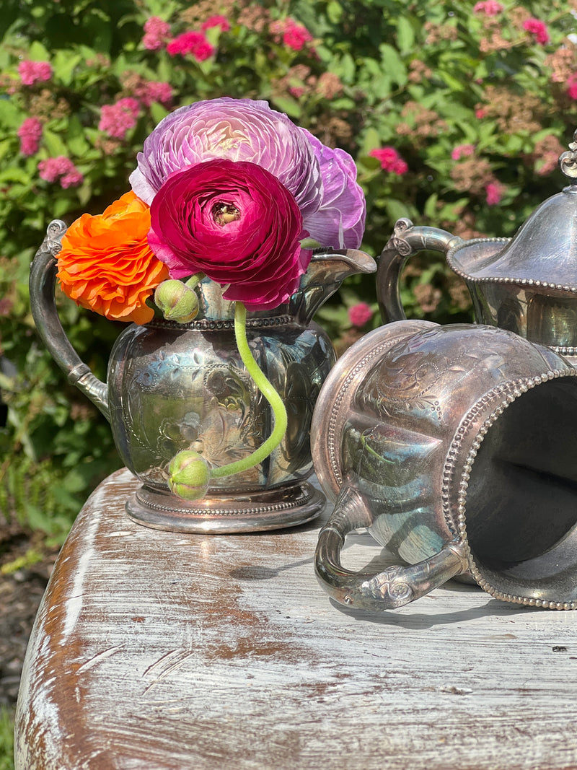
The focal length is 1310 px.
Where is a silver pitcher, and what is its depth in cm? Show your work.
Location: (208, 395)
Edges: (33, 307), (310, 451)
Size in pixels = √((310 − 33)² + (451 − 307)²) = 312 px
True size ≈ 14.0 cm
Depth = focal length × true size / size in pixels = 1310 × 14.0 / 312 = 58.8 cm
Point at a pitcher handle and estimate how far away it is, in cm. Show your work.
Location: (53, 321)
Edges: (50, 222), (107, 418)
Size in pixels = √((107 − 50)² + (418 − 222)²) = 204 px
True size ≈ 9.8 cm
Depth = focal length × true size / size in pixels = 1310 × 9.8 / 204 = 62.9 cm
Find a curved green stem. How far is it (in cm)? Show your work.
Location: (265, 392)
Edges: (241, 302), (256, 463)
Size in pixels = √((256 − 241)² + (463 − 302)²) = 162 px
True size ≈ 6.8 cm
Depth = focal length × true size / size in pixels = 1310 × 6.8 / 162 = 55.0 cm
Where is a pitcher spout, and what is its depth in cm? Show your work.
Location: (327, 278)
Edges: (291, 311), (358, 250)
Size in pixels = √((358 − 291)² + (311 − 250)²) = 91 px
True size ≈ 4.2 cm
Depth = focal length × true size / size in pixels = 1310 × 4.2 / 91 = 60.5 cm
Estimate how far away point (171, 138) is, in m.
0.552
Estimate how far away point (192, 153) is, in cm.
55.0
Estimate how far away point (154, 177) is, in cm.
56.1
